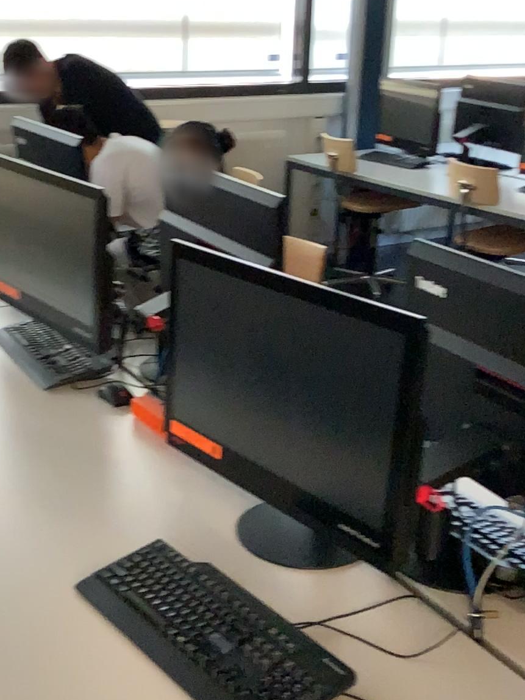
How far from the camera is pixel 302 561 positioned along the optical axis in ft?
5.28

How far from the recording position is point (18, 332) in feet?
8.60

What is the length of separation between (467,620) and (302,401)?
1.36ft

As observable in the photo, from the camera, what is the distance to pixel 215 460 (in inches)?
74.1

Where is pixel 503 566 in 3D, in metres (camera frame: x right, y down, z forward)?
(0.38, 0.34, 1.56)

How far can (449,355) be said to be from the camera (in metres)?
1.59

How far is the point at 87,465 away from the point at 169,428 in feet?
0.63

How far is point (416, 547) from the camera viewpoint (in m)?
1.55

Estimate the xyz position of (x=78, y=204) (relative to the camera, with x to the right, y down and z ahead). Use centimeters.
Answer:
(-44, -35, 234)

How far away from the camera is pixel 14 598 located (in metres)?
1.47

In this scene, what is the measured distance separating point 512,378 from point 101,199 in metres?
1.12

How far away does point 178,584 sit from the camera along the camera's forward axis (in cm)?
148

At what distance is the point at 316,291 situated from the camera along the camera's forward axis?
59.2 inches

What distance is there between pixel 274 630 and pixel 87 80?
3628 mm

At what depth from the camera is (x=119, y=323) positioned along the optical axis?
7.70 ft

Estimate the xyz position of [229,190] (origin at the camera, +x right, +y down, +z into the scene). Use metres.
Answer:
(-0.08, -0.38, 2.36)

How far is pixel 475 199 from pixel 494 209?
0.15 meters

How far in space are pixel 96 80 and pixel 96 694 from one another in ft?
12.2
